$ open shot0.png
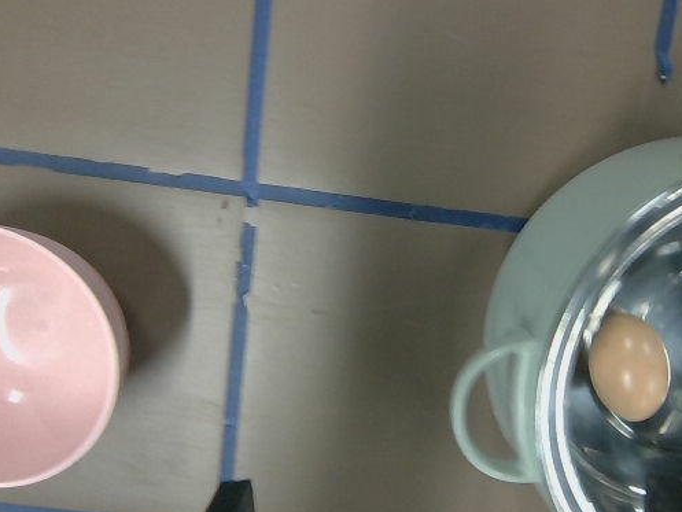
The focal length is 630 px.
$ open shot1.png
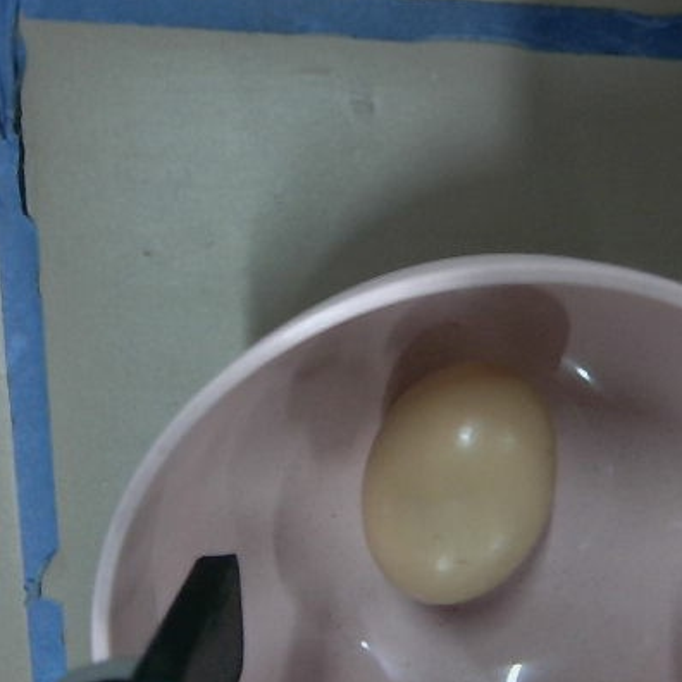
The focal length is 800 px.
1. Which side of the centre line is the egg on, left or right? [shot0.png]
Right
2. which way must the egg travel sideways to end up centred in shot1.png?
Left
